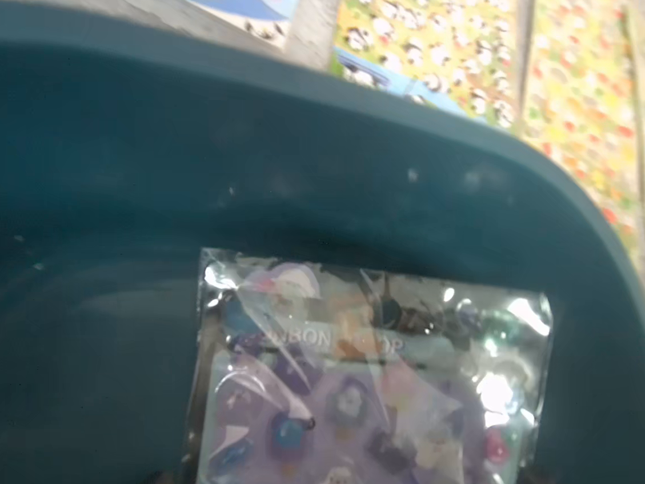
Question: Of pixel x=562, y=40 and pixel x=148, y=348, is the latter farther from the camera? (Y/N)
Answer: N

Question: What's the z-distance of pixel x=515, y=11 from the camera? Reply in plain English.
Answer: Pixel x=515, y=11 sits 20.0 centimetres from the camera.

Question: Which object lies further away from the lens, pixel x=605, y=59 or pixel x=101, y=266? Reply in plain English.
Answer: Of pixel x=605, y=59 and pixel x=101, y=266, the one sitting further away is pixel x=605, y=59.

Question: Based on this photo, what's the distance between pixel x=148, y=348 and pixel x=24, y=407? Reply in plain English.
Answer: The 3D distance between pixel x=148, y=348 and pixel x=24, y=407 comes to 2.8 centimetres.

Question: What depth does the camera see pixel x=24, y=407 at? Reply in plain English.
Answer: The estimated depth of pixel x=24, y=407 from the camera is 9.1 centimetres.

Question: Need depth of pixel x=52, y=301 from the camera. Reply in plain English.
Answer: The estimated depth of pixel x=52, y=301 from the camera is 9.7 centimetres.

